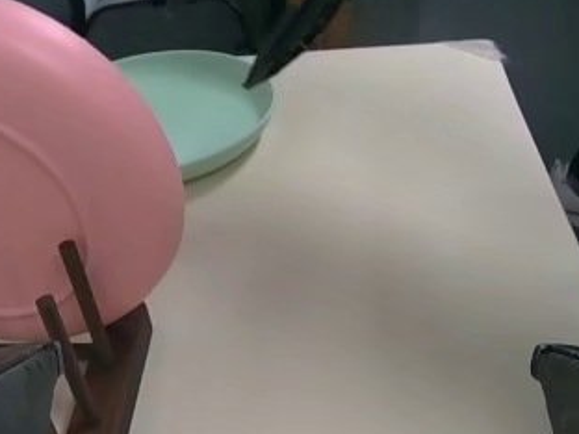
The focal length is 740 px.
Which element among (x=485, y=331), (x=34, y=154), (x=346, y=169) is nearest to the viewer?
(x=34, y=154)

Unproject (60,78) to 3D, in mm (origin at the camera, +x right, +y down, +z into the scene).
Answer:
(-82, -49, 264)

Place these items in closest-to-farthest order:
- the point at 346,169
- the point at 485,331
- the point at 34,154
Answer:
the point at 34,154, the point at 485,331, the point at 346,169

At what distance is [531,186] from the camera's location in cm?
46.0

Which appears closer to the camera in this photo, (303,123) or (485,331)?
(485,331)

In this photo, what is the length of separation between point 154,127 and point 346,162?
0.224 m

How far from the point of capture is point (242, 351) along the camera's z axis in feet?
1.191

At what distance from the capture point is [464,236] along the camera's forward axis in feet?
1.400

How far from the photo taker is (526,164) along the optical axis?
1.577 feet

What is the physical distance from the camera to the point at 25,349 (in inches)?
3.60

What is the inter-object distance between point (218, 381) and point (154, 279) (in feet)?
0.204

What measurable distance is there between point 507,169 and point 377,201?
86mm

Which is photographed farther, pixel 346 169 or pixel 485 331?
pixel 346 169

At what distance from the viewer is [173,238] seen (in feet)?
1.032

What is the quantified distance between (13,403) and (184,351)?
289mm

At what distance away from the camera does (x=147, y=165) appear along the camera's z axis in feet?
0.944

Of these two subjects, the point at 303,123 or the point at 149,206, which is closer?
the point at 149,206

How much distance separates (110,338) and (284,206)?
0.504 feet

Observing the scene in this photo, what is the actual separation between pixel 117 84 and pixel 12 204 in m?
0.065

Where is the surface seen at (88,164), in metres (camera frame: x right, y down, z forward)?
(-0.076, -0.020, 0.278)

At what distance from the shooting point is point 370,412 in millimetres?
329

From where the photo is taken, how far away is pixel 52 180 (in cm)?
28.1

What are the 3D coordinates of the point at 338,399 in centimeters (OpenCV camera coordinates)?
(2.2, 8.5, 33.6)
